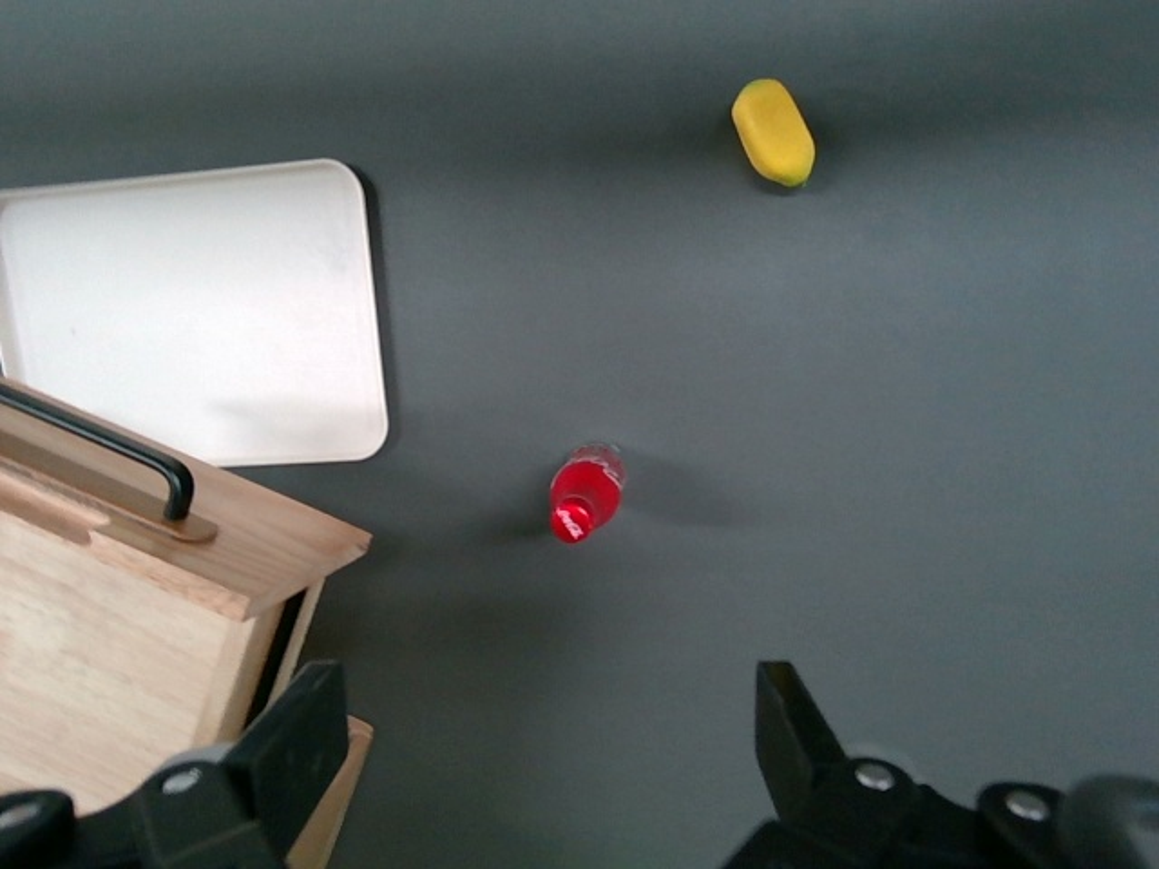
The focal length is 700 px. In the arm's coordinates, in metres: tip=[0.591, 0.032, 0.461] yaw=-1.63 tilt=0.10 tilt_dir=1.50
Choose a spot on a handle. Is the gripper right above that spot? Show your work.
Handle: at (95, 433)
Spot straight below the gripper: (631, 426)
Gap right in the picture ≈ -0.287 m
Gap up in the picture ≈ 0.031 m
Picture right, in the arm's axes = (cos(yaw), sin(yaw)) = (cos(-1.63), sin(-1.63)) = (-0.059, -0.998)
Picture up, in the arm's axes = (-sin(yaw), cos(yaw)) = (0.998, -0.059)
Move = gap right × picture right + gap up × picture up = -0.287 × (-0.059, -0.998) + 0.031 × (0.998, -0.059) = (0.048, 0.285) m
Target = tip + move = (0.591, 0.032) + (0.048, 0.285) = (0.639, 0.317) m
Distance to move = √(0.048² + 0.285²) = 0.289 m
Lined up (within 0.02 m)? 0.289 ≥ 0.02, so no
